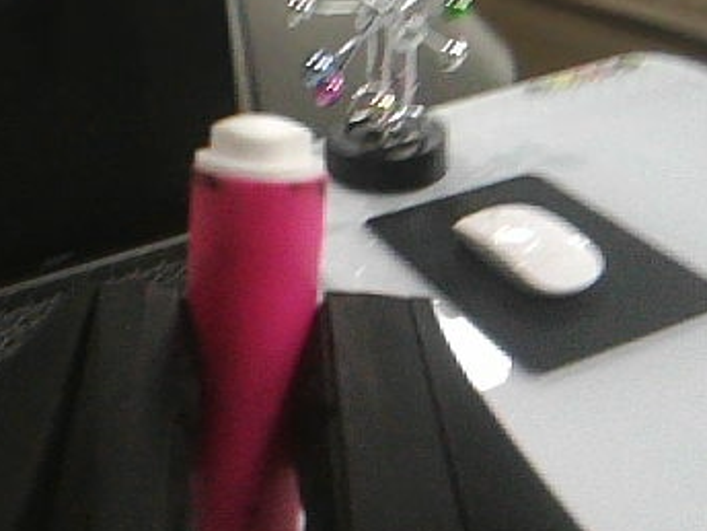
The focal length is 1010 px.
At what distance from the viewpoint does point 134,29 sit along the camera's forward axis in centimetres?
67.1

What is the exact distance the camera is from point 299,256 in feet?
0.343

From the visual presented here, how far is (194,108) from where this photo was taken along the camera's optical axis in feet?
2.338

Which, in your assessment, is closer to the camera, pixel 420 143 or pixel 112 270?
pixel 112 270

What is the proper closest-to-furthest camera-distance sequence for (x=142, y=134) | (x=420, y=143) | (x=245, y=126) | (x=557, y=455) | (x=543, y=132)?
(x=245, y=126), (x=557, y=455), (x=142, y=134), (x=420, y=143), (x=543, y=132)

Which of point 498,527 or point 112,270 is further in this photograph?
point 112,270

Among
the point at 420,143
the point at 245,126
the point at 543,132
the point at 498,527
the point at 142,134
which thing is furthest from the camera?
the point at 543,132

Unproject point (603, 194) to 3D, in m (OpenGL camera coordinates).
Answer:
(0.192, 0.056, -0.805)

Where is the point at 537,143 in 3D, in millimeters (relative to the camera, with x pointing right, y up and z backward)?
(158, 106, -882)

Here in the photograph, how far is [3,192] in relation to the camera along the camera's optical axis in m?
0.661

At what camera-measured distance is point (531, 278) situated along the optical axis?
2.208ft

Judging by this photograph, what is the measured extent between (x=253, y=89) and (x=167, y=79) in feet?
1.135

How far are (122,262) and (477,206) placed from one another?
27.4cm

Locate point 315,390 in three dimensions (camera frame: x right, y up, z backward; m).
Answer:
(-0.004, -0.012, -0.104)

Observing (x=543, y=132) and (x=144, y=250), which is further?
(x=543, y=132)

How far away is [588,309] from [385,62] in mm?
253

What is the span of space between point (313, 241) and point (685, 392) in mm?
542

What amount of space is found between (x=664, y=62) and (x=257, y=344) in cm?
99.6

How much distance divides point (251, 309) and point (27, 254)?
24.31 inches

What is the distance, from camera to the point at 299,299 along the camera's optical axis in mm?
106

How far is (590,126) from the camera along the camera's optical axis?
90.7 cm

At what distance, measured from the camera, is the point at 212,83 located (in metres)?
0.714

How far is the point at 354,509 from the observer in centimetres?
8.2
